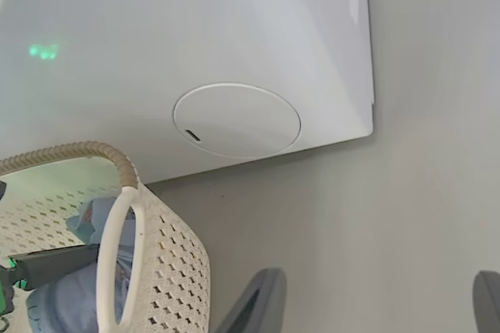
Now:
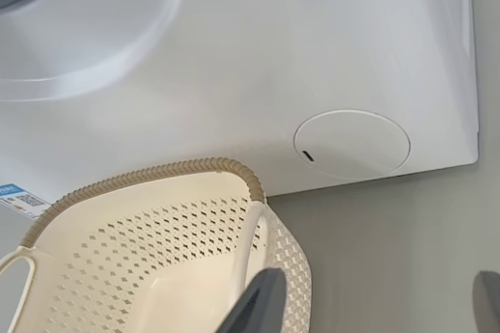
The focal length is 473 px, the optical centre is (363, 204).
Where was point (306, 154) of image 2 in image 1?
[190, 133]
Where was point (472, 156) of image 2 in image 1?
[367, 129]
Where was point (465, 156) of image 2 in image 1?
[359, 129]
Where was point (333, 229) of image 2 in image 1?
[230, 212]
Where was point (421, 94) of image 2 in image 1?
[301, 64]
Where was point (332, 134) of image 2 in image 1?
[214, 111]
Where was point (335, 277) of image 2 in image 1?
[233, 263]
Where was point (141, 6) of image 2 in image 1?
out of view
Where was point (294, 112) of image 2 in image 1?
[167, 89]
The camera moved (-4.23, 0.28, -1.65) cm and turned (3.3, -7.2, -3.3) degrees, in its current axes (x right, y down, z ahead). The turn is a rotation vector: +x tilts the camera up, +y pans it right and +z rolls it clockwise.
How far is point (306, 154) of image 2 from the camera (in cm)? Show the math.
Same point in image 1: (190, 133)
Lens distortion: small
With the camera's turn undone = (190, 133) rotated by (-3.3, 7.2, 3.3) degrees = (259, 155)
Disparity in x = 259 − 306 = -47 px
Pixels from centre = 259 − 363 = -104 px
Depth = (focal length × move right − pixels from centre × move ahead) / disparity = (473 × (-4.23) − (-104) × (-1.65)) / (-47) = (-2000.79 − 171.6) / (-47) = -2172.39 / (-47) = 46.2 cm
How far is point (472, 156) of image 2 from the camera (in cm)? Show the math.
Same point in image 1: (367, 129)
Lens distortion: small
With the camera's turn undone = (367, 129) rotated by (-3.3, 7.2, 3.3) degrees = (430, 158)
Disparity in x = 430 − 472 = -42 px
Pixels from centre = 430 − 363 = 67 px
Depth = (focal length × move right − pixels from centre × move ahead) / disparity = (473 × (-4.23) − 67 × (-1.65)) / (-42) = (-2000.79 − (-110.55)) / (-42) = -1890.24 / (-42) = 45.0 cm
